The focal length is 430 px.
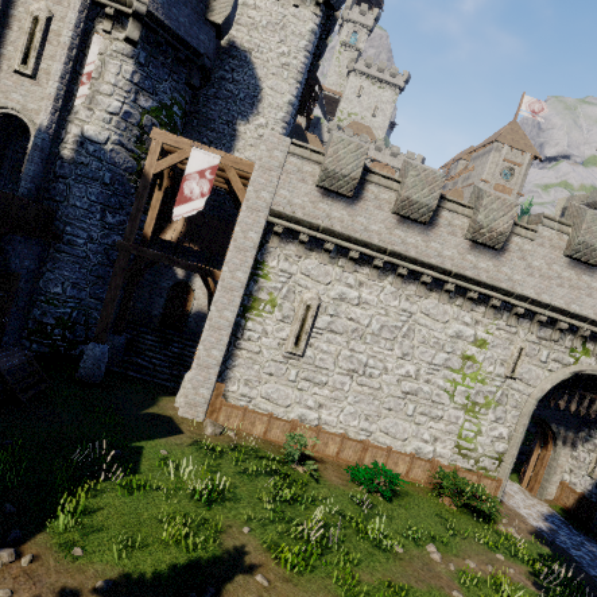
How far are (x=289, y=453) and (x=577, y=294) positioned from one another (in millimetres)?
12843

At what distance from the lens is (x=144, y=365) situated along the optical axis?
19.2 metres

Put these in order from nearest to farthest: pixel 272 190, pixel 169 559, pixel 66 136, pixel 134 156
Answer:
1. pixel 169 559
2. pixel 272 190
3. pixel 66 136
4. pixel 134 156

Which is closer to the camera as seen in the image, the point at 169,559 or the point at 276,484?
the point at 169,559

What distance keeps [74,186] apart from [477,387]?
18.1m

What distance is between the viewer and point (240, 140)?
21728 millimetres

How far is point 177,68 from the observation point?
18.6 meters

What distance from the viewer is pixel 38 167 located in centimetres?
1634

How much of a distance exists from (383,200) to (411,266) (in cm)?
269

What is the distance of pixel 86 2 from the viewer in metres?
16.3

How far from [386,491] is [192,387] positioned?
7.75 meters

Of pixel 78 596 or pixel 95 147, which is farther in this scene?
pixel 95 147

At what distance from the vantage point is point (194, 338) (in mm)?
21634

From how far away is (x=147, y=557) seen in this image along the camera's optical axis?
7.94 m

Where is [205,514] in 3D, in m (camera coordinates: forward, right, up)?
(9.97, -2.22, -5.14)

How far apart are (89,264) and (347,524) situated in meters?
14.1

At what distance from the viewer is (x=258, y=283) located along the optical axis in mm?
16242

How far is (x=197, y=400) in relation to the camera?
15677 mm

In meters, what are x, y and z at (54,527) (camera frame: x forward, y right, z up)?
(7.72, -4.58, -4.30)

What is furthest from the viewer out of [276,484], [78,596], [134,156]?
[134,156]

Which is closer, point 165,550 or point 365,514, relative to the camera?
point 165,550

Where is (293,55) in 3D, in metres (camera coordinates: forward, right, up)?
(21.87, -0.31, 11.99)

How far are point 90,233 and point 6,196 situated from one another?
4499mm
